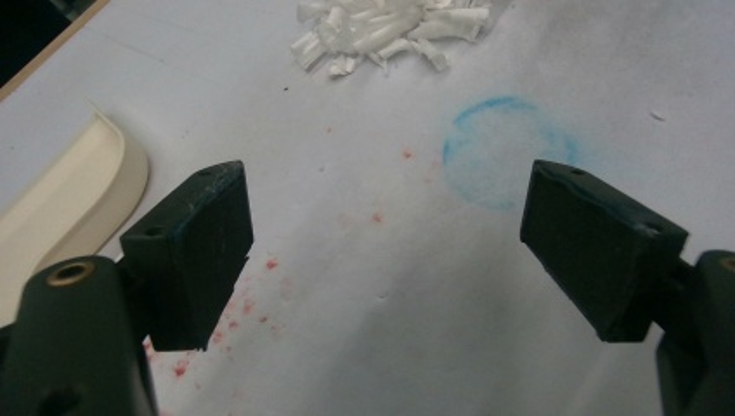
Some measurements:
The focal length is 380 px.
[request] What is the depth value of the point at <628, 292>? Answer in a sentence.
[reply] The point at <628, 292> sits 6.9 centimetres from the camera.
[request] How far from the camera would you say the point at <685, 299> is? Answer in a sentence.
[reply] The camera sees the point at <685, 299> at a depth of 6.4 centimetres.
[request] Check whether the distance from the camera to the point at <207, 198> exceeds 10 centimetres. (yes/no)
[reply] No
[request] I need to know which is nearer the camera, the point at <359, 359> or the point at <401, 174>. Answer in a sentence.
[reply] In this photo, of the point at <359, 359> and the point at <401, 174>, the one closer to the camera is the point at <359, 359>.
[request] I need to know if the point at <146, 123> is closer than 40 centimetres to the camera. (yes/no)
[reply] Yes
[request] Estimate how far from the lens the point at <416, 113> is. Answer in a sentence.
[reply] The point at <416, 113> has a depth from the camera of 15.9 centimetres.
